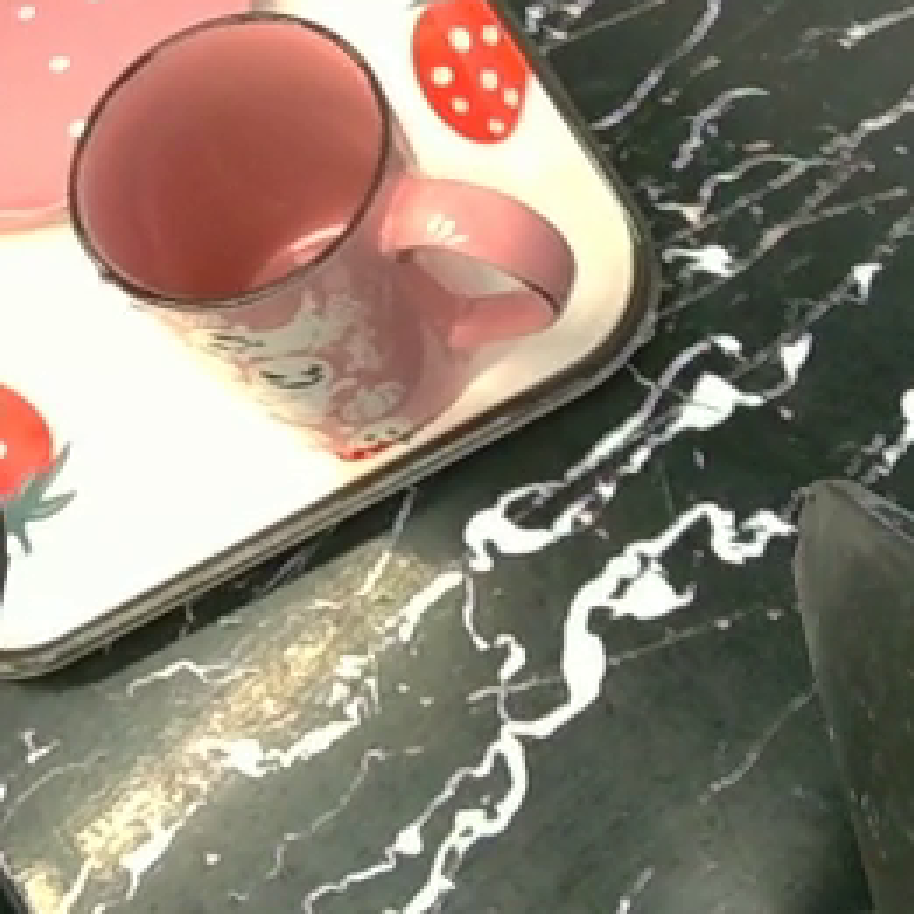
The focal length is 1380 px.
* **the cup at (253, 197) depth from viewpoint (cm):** 40.0
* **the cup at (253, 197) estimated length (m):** 0.133
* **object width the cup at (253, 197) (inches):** 3.0
